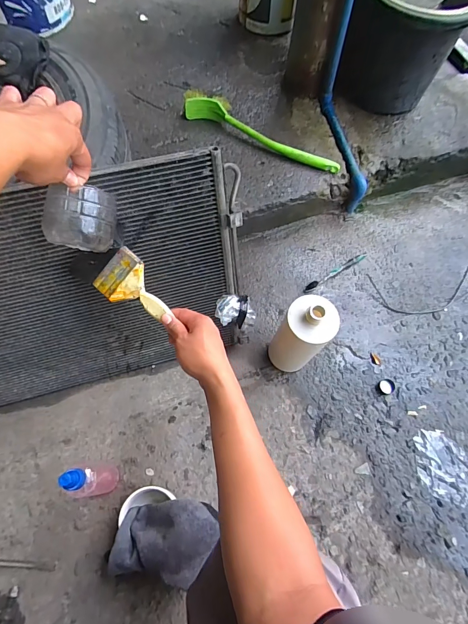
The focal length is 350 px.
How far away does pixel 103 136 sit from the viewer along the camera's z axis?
581 millimetres

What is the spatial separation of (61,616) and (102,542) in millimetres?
109

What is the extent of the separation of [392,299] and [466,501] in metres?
0.400

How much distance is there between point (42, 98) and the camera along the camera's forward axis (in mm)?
331

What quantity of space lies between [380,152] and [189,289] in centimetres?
57.4

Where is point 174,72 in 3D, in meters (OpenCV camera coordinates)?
(-0.152, -0.614, 0.918)

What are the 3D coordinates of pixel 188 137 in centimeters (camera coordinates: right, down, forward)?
(-10.6, -40.0, 81.9)

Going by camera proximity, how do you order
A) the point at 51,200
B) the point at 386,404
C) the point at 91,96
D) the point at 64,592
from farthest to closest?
the point at 386,404
the point at 91,96
the point at 64,592
the point at 51,200

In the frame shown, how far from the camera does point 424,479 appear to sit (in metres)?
0.626

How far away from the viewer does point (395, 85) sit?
80.1cm

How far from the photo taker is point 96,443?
24.83 inches

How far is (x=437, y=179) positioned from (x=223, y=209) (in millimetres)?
695

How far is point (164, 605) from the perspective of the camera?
1.746 ft

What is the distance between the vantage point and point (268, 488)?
315 mm

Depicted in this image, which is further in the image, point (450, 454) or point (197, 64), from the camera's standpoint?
point (197, 64)

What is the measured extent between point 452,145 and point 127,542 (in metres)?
1.030

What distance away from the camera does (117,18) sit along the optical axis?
100.5 cm

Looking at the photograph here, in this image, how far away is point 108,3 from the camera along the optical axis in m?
1.028

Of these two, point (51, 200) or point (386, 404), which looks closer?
point (51, 200)

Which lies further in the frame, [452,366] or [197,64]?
[197,64]

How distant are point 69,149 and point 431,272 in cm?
76.9

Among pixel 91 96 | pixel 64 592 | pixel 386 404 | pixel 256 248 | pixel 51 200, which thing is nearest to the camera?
pixel 51 200

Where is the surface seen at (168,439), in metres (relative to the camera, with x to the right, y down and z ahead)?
(-0.121, 0.235, 0.638)
